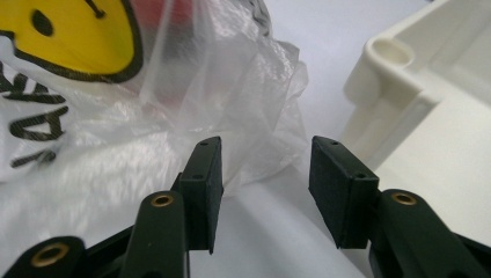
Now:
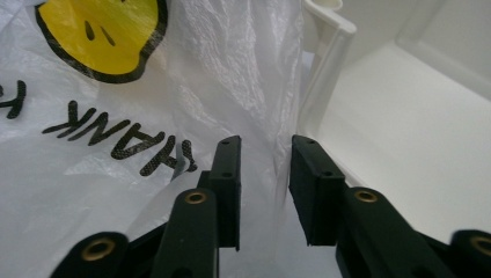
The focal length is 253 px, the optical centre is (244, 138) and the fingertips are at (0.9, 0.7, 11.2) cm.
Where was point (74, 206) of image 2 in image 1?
out of view
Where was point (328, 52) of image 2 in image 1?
[401, 119]
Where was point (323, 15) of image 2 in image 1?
[391, 74]
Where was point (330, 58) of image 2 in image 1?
[403, 125]
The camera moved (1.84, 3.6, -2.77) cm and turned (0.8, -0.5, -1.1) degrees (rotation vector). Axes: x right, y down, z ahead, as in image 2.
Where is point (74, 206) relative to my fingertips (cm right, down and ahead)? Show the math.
Same point in image 1: out of view, so can't triangulate
Depth ≈ 12.0 cm
Right of the camera ≈ -8.2 cm
Down from the camera ≈ 3.3 cm
From the fingertips = (right, down, depth) - fingertips = (-8.2, 3.3, 12.0) - (0.9, 0.7, 11.2) = (-9.1, 2.6, 0.8) cm
Between the fingers? no
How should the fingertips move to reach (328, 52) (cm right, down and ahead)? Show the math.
Same point in image 1: (401, 119)
Lens distortion: small
With the camera's turn undone = (401, 119) rotated by (-0.8, 0.5, 1.1) degrees = (404, 126)
Disparity in x = 404 - 328 = 76 px
Pixels from centre = 404 - 244 = 160 px
Depth = (focal length * move right - pixels from centre * move ahead) / disparity = (253 * 1.84 - 160 * (-2.77)) / 76 = (465.52 - (-443.2)) / 76 = 908.72 / 76 = 12.0 cm
Right of the camera = (x - centre x) * depth / focal length = (328 - 244) * 12.0 / 253 = 4.0 cm
Down from the camera = (y - centre y) * depth / focal length = (52 - 138) * 12.0 / 253 = -4.1 cm
From the fingertips = (right, down, depth) - fingertips = (4.0, -4.1, 12.0) - (0.9, 0.7, 11.2) = (3.1, -4.8, 0.8) cm
Between the fingers? no
